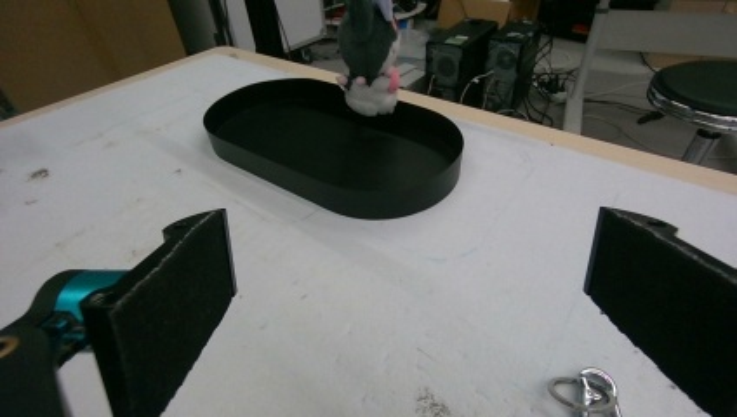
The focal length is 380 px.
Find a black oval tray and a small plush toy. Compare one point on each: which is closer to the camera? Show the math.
Black oval tray: pixel (372, 167), depth ≈ 36.8 cm
Small plush toy: pixel (367, 30), depth ≈ 31.8 cm
Depths: 31.8 < 36.8
Closer: small plush toy
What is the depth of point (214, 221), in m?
0.09
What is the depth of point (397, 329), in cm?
23.5
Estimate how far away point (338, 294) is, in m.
0.26
